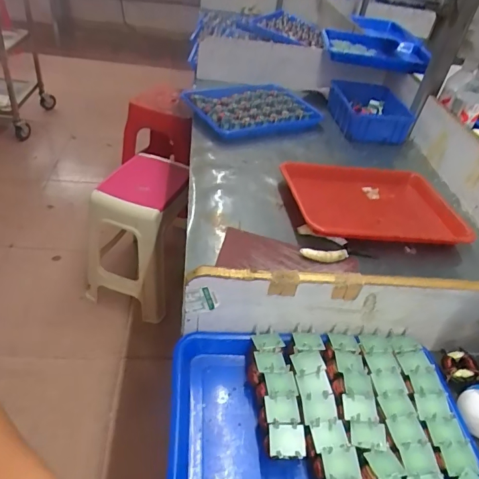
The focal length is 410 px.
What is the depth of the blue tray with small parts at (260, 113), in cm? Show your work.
Edges: (195, 118), (313, 107)
True size ≈ 33.0 cm
Apparent size = √((313 − 195)² + (118 − 107)²) = 119 px
Distance from the camera = focal length × true size / apparent size = 410 × 33.0 / 119 = 113.7 cm
